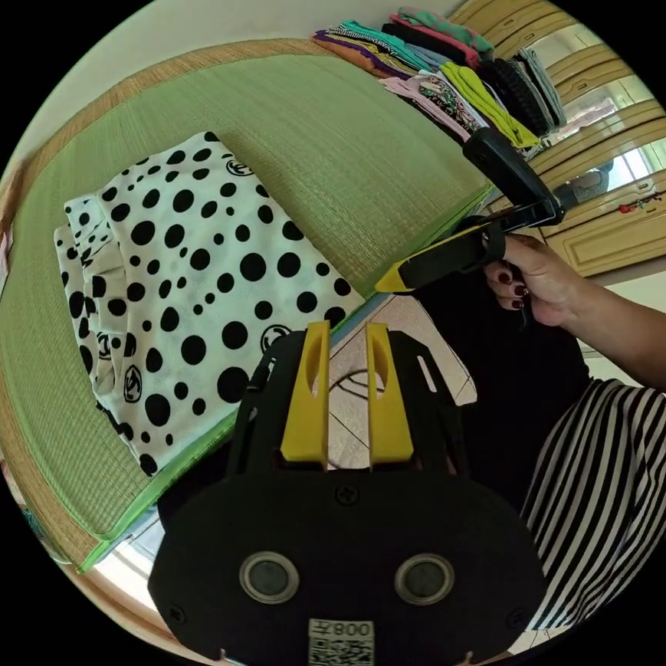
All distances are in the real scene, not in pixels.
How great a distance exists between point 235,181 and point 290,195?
71mm

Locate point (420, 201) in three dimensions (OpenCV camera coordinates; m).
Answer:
(0.143, -0.220, 0.302)

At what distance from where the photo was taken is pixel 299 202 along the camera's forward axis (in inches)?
9.43

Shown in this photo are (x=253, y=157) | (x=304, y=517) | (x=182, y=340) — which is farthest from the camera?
(x=253, y=157)

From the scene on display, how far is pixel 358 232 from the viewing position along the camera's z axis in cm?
25.6

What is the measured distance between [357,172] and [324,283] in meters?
0.21

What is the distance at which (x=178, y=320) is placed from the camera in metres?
0.17

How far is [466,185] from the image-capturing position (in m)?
0.37

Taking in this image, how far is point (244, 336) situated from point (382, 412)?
0.15 m

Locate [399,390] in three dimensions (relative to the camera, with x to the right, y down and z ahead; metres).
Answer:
(0.026, 0.023, 0.081)

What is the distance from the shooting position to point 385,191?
0.28 m

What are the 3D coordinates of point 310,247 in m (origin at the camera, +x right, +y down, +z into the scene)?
(-0.024, -0.090, 0.217)

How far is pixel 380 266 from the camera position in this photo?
0.825 ft

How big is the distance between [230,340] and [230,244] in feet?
0.32

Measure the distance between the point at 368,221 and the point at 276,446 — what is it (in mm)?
282

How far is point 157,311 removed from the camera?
16.9 centimetres

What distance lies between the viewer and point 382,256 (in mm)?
257

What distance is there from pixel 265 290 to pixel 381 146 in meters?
0.36

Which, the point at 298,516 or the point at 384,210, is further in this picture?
the point at 384,210

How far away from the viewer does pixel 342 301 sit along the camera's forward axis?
0.22 metres

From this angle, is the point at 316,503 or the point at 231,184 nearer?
the point at 316,503

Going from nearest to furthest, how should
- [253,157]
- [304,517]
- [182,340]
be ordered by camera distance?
[304,517]
[182,340]
[253,157]

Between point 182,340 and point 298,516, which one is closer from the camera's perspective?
point 298,516
